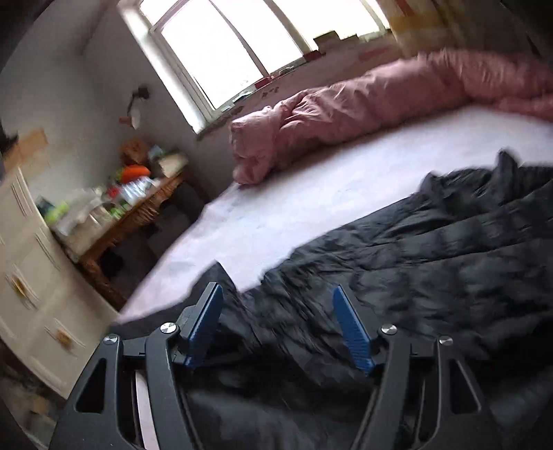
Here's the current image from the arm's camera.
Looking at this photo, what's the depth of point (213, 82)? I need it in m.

1.086 m.

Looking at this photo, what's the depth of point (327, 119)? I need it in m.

0.606 m.

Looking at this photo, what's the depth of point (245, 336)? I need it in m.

0.185 m.

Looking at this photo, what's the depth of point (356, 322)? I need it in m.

0.082 m.

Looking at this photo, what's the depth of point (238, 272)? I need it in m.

0.361 m.

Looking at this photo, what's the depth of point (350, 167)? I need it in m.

0.470 m.

